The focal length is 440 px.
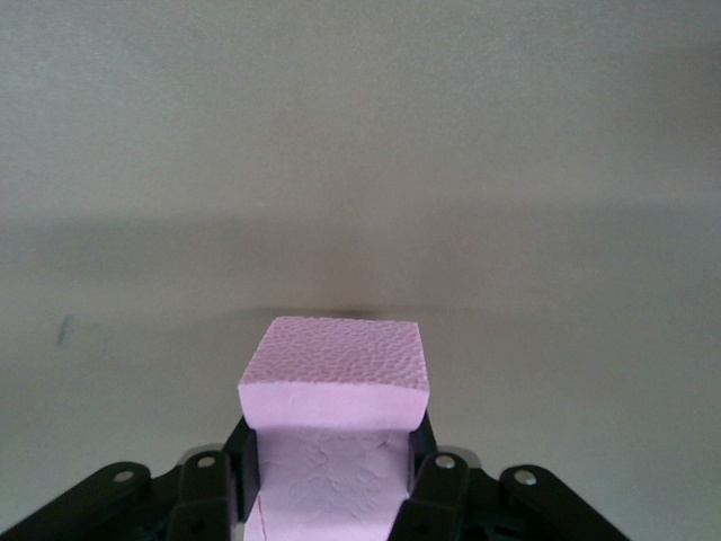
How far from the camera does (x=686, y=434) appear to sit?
252 millimetres

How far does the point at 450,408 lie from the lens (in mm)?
244

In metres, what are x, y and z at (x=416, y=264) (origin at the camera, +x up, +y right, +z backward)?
(0.006, 0.026, -0.219)

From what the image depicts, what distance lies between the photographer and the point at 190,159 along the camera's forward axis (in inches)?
7.95

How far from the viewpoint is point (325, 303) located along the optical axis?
223mm

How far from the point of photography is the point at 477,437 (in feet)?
0.823

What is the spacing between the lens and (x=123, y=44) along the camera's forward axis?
0.188 meters

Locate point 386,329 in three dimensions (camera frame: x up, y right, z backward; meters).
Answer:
(-0.021, 0.009, -0.171)

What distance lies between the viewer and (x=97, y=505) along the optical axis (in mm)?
96

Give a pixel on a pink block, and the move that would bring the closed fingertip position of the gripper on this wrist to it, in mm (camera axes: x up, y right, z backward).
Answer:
(335, 389), offset (28, 2, 33)

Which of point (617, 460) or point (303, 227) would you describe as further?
point (617, 460)

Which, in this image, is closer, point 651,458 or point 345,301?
point 345,301

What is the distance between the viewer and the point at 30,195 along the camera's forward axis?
0.206m

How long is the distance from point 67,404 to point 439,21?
273mm

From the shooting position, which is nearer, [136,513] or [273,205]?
[136,513]

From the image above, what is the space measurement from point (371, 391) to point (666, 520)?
26.1cm

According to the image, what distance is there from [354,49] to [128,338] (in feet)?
0.598
